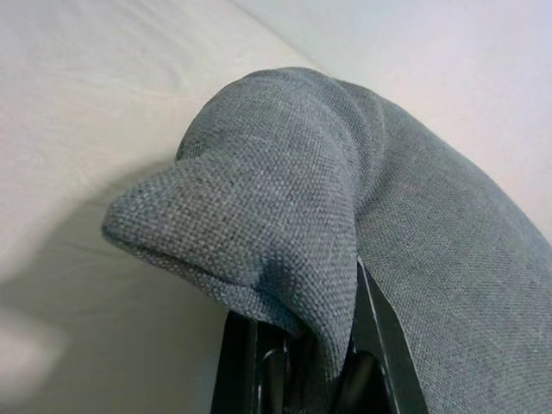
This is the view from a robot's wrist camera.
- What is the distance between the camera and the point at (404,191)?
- It's about 12 cm away.
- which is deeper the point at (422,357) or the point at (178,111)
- It would be the point at (178,111).
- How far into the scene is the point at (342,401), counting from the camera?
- It's 6 cm away.
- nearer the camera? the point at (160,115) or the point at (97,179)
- It's the point at (97,179).
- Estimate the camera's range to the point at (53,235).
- About 18 cm from the camera.
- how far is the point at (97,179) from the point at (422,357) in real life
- Somewhere around 21 cm.
